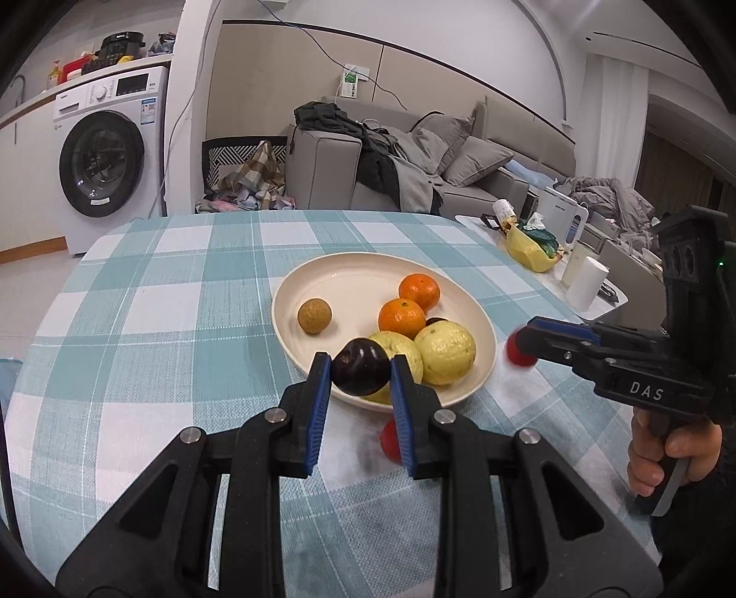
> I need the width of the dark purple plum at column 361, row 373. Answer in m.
approximately 0.028 meters
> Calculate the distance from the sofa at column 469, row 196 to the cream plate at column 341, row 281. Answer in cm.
approximately 162.4 centimeters
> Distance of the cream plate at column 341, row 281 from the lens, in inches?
approximately 13.5 inches
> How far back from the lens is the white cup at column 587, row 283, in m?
approximately 0.610 meters
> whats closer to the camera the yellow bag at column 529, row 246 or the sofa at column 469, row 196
the yellow bag
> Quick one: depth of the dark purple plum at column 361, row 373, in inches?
approximately 4.9 inches
